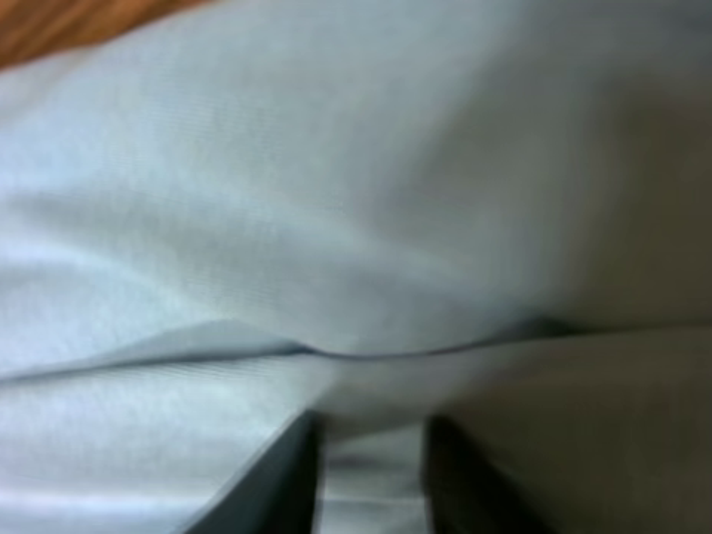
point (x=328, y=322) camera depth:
99 millimeters
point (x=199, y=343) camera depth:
110 millimeters
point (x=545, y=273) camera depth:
85 millimeters
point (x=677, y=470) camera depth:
83 millimeters
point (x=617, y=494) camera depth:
87 millimeters
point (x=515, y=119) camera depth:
83 millimeters
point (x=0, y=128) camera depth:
116 millimeters
